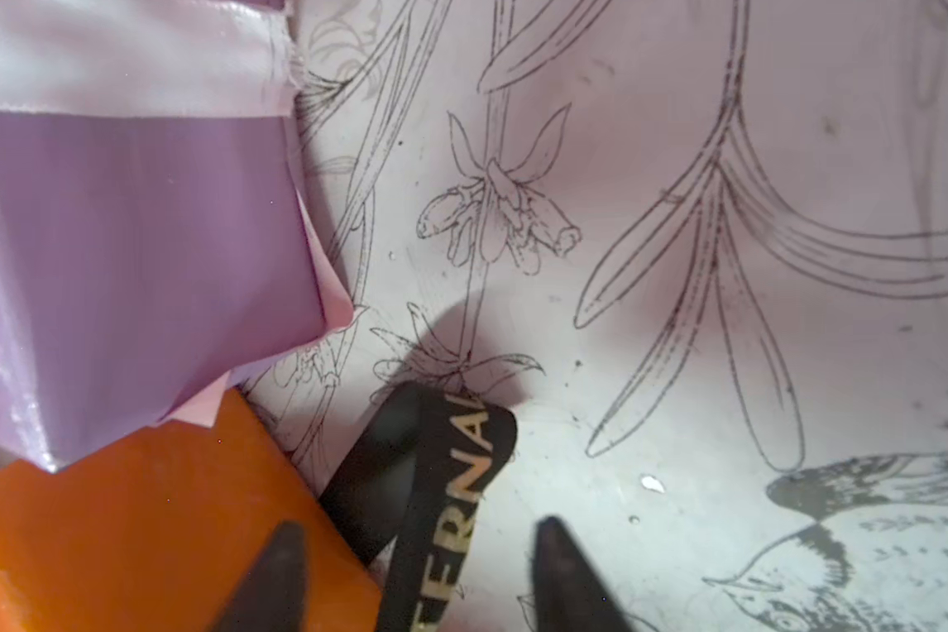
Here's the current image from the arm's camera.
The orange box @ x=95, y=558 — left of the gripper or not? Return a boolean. True
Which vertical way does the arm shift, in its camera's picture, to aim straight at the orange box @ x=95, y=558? Down.
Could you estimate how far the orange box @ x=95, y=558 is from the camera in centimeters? 14.1 cm.
